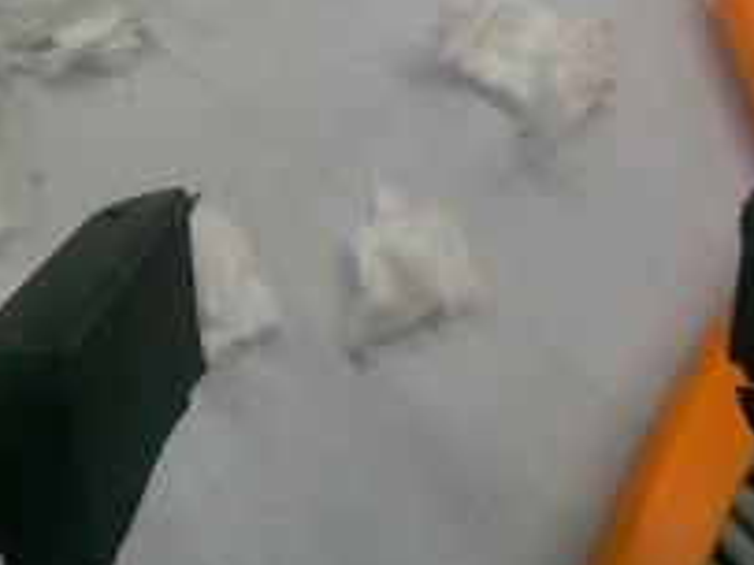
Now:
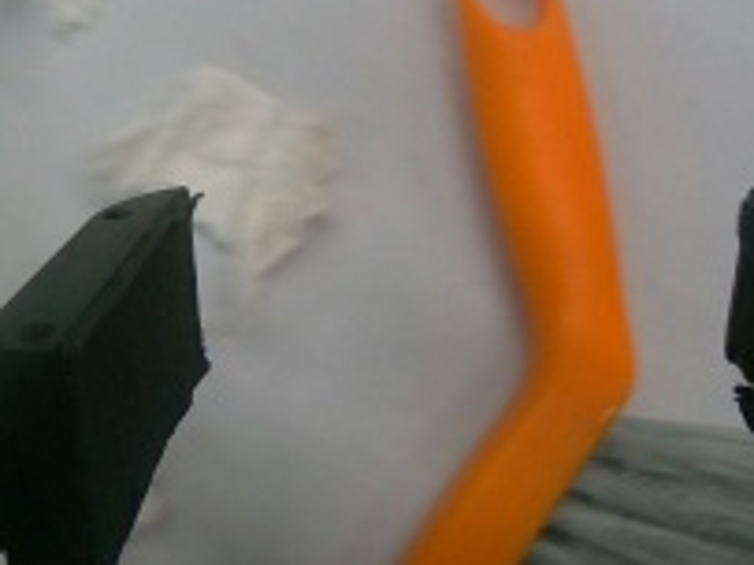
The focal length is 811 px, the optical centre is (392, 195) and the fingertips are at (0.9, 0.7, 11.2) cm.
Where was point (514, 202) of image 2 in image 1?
out of view
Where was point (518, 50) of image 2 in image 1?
out of view
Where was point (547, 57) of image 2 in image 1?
out of view
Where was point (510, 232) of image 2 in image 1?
out of view
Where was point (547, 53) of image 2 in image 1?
out of view
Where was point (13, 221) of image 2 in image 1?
[338, 83]
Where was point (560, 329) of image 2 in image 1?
out of view
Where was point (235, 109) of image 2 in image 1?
[527, 17]
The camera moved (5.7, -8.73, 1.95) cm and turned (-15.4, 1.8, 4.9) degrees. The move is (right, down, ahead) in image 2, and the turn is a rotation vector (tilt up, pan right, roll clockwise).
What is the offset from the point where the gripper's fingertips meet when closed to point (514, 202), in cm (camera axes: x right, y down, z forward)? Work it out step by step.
Match in image 1: out of view, so can't triangulate
Depth ≈ 16.5 cm
Right of the camera = (x − centre x) × depth / focal length = (514 − 392) × 16.5 / 811 = 2.5 cm
Down from the camera = (y − centre y) × depth / focal length = (202 − 195) × 16.5 / 811 = 0.1 cm
Offset = (right, down, depth) − fingertips = (2.5, 0.1, 16.5) − (0.9, 0.7, 11.2) = (1.6, -0.6, 5.3) cm
Between the fingers? no
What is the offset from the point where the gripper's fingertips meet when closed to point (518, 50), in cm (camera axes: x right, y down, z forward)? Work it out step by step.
Match in image 1: out of view, so can't triangulate
Depth ≈ 17.1 cm
Right of the camera = (x − centre x) × depth / focal length = (518 − 392) × 17.1 / 811 = 2.7 cm
Down from the camera = (y − centre y) × depth / focal length = (50 − 195) × 17.1 / 811 = -3.1 cm
Offset = (right, down, depth) − fingertips = (2.7, -3.1, 17.1) − (0.9, 0.7, 11.2) = (1.8, -3.8, 5.9) cm
Between the fingers? no
